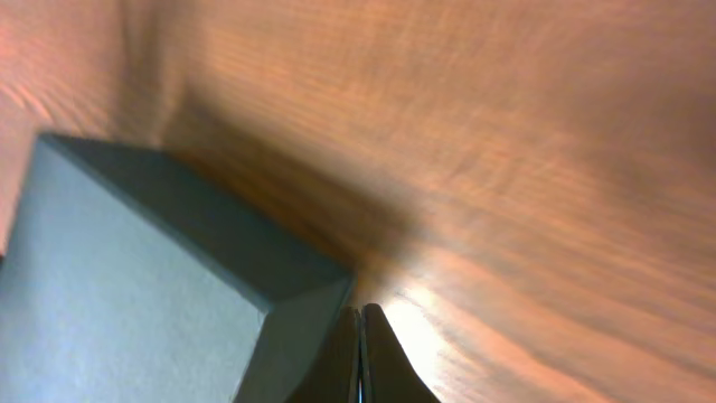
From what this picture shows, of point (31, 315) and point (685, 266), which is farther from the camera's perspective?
point (31, 315)

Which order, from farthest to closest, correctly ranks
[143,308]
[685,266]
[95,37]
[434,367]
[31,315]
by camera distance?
1. [95,37]
2. [31,315]
3. [434,367]
4. [143,308]
5. [685,266]

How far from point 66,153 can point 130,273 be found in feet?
0.289

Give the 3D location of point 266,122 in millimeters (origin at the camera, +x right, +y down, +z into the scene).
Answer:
(-60, -53, 247)

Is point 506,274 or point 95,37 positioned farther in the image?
point 95,37

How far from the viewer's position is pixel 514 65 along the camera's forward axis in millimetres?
181

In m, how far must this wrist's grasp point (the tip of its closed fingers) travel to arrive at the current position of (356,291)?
0.125

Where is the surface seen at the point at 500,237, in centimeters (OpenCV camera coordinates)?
(7.4, 1.9, 18.3)

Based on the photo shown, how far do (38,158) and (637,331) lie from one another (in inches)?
13.16

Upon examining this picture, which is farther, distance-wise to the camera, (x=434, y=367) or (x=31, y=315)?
(x=31, y=315)

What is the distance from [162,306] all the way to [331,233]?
0.324 ft

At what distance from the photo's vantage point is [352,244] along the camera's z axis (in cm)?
21.9

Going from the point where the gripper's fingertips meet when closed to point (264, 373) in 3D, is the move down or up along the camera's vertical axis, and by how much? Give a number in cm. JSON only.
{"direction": "down", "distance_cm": 4.3}

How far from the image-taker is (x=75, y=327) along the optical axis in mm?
200

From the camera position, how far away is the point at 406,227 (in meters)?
0.205

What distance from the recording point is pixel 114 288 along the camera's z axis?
18.4 cm

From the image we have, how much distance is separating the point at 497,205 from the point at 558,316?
6.0cm

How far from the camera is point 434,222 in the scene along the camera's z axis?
7.79 inches

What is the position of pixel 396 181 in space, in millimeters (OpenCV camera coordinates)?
(24, -10, 207)

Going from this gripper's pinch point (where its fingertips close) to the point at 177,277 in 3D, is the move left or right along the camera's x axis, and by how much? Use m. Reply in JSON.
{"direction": "left", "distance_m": 0.081}

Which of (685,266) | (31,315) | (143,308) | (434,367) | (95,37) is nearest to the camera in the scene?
(685,266)

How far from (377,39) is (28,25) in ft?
1.355

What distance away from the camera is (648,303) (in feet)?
0.515

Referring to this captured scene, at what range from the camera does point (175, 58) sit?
0.287m

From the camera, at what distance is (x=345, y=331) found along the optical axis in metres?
0.079

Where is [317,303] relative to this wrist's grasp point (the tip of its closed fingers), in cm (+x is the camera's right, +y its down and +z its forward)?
(-1.9, 1.8, 9.0)

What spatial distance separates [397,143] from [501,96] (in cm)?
5.9
